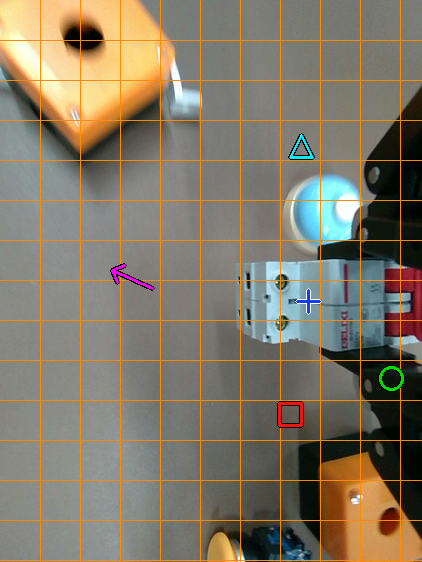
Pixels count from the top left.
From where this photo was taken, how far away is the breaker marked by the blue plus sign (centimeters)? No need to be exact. 15
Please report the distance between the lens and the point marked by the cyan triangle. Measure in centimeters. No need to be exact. 30
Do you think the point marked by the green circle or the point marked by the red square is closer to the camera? point marked by the green circle
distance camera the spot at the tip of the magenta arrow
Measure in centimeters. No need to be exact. 26
